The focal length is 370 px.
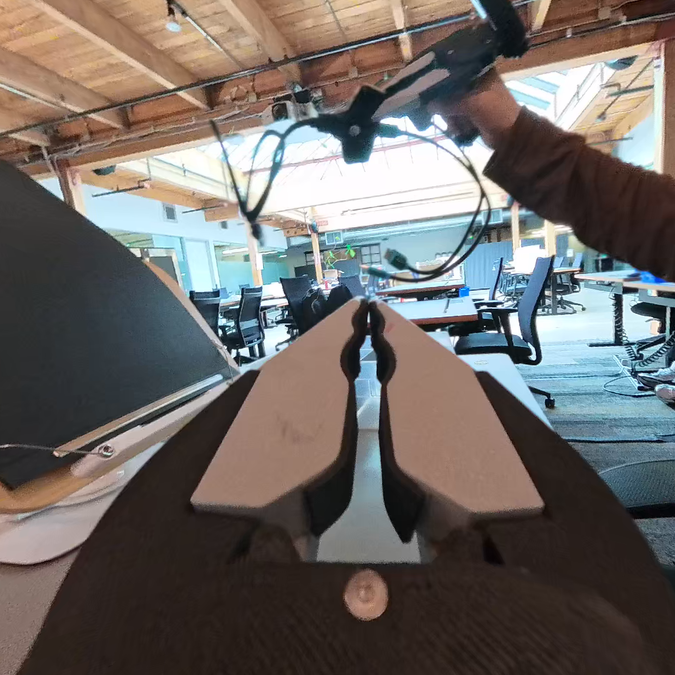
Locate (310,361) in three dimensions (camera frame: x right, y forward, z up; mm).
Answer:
(-6, 99, -6)

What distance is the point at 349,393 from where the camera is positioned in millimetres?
91

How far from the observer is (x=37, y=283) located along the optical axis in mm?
400

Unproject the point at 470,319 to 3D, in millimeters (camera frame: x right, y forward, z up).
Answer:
(696, 1832, 98)

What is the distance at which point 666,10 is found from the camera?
10.075ft

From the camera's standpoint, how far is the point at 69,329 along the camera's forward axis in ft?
1.271

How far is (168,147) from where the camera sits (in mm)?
5008

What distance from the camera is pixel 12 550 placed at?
1.194ft

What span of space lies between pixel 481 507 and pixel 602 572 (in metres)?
0.019

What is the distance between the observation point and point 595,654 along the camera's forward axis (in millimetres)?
42

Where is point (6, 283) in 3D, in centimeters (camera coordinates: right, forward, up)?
(-30.2, 37.6, 5.1)

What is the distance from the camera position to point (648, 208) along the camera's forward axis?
0.387m

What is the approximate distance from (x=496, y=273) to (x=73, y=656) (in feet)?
12.327

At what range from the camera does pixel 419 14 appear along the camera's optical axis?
3531 millimetres

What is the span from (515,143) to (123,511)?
1.670 feet
